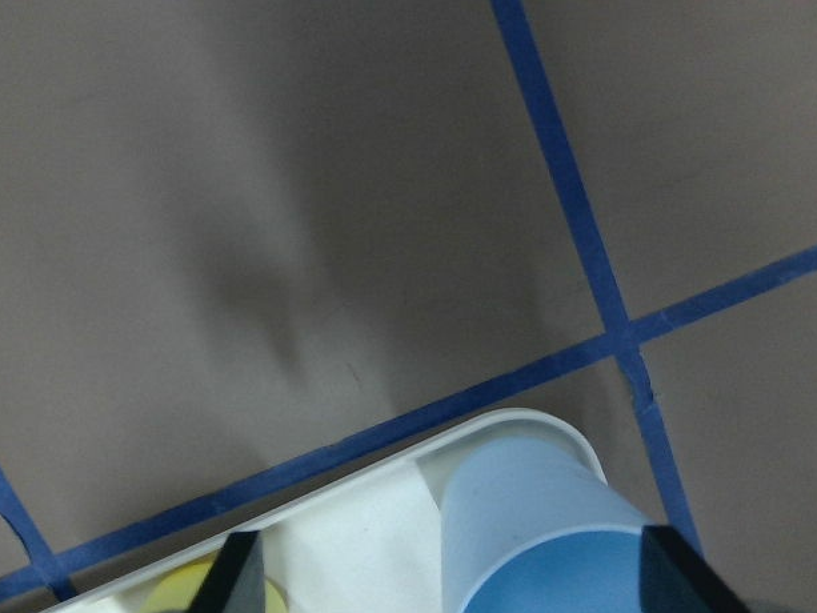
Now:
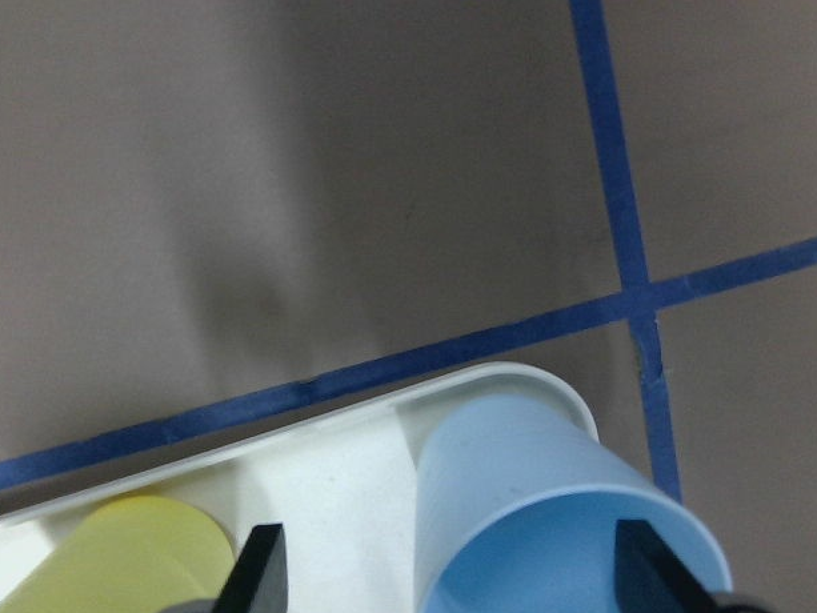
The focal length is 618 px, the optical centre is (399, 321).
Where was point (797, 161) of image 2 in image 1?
[749, 197]
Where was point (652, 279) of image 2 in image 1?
[631, 317]
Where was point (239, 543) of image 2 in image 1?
[290, 595]
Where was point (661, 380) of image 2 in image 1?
[654, 405]
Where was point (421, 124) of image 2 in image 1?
[406, 212]
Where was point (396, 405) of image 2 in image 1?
[415, 459]
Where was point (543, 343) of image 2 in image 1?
[539, 386]
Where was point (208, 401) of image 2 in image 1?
[249, 474]
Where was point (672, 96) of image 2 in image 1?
[625, 157]
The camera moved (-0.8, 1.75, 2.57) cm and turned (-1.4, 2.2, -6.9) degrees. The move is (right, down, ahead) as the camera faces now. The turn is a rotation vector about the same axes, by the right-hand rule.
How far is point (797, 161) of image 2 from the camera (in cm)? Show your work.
Same point in image 1: (749, 197)
Lens distortion: small
With the camera's turn undone = (749, 197) rotated by (1.4, -2.2, 6.9) degrees = (733, 225)
Shift in x = 733 − 797 = -64 px
Pixels from centre = 733 − 399 = 334 px
Depth = (focal length × move right − pixels from centre × move ahead) ÷ shift = (618 × (-0.8) − 334 × 2.57) ÷ (-64) = (-494.4 − 858.38) ÷ (-64) = -1352.78 ÷ (-64) = 21.1 cm
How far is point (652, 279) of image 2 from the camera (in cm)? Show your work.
Same point in image 1: (631, 317)
Lens distortion: small
With the camera's turn undone = (631, 317) rotated by (1.4, -2.2, 6.9) degrees = (604, 328)
Shift in y = 328 − 279 = 49 px
Pixels from centre = 328 − 321 = 7 px
Depth = (focal length × move down − pixels from centre × move ahead) ÷ shift = (618 × 1.75 − 7 × 2.57) ÷ 49 = (1081.5 − 17.99) ÷ 49 = 1063.51 ÷ 49 = 21.7 cm
